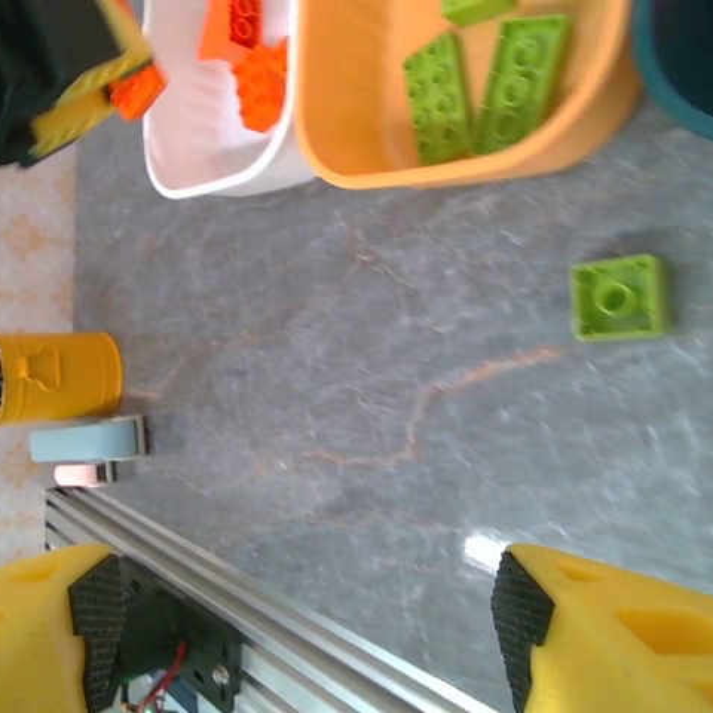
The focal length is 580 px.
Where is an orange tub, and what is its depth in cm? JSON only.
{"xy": [352, 118], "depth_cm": 32.3}
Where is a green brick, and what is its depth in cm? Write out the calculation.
Position in the image: (620, 296)
Edge pixels: (617, 258), (621, 337)
Span in the image = √((621 - 617)² + (337 - 258)²) = 79 px
Actual span ≈ 3.2 cm
Distance = focal length · actual span / span in the image = 580 · 3.2 / 79 = 23.5 cm
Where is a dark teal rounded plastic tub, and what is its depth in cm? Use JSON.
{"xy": [695, 45], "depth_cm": 19.8}
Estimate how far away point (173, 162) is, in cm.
42.7
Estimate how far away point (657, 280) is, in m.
0.227
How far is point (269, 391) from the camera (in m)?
0.429
